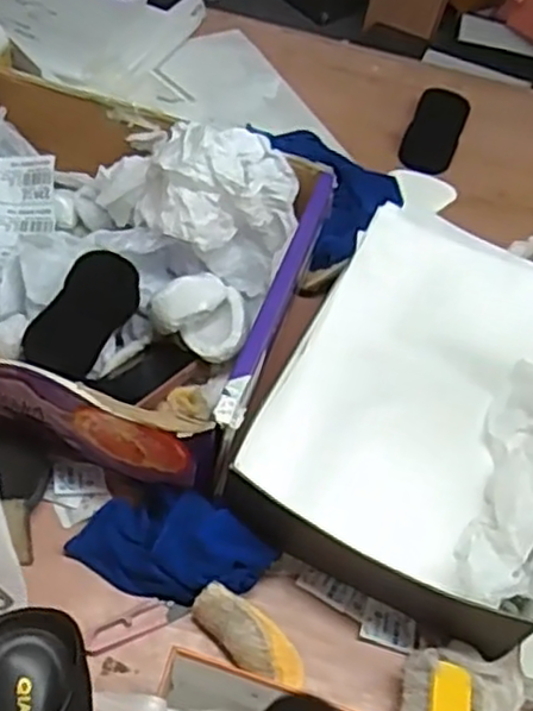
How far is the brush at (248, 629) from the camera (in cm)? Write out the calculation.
Opposite edges: (202, 589), (302, 688)
Actual size parallel to the image plane ≈ 11.1 cm
Size in the image = sqrt((302 - 202)^2 + (688 - 589)^2) = 141 px
Focal length ≈ 810 px
Distance = focal length * actual size / size in the image = 810 * 11.1 / 141 = 63.8 cm
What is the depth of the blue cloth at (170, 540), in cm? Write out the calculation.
Opposite edges: (63, 551), (275, 551)
Actual size parallel to the image plane ≈ 17.6 cm
Size in the image = 275 - 63 = 212 px
Distance = focal length * actual size / size in the image = 810 * 17.6 / 212 = 67.2 cm
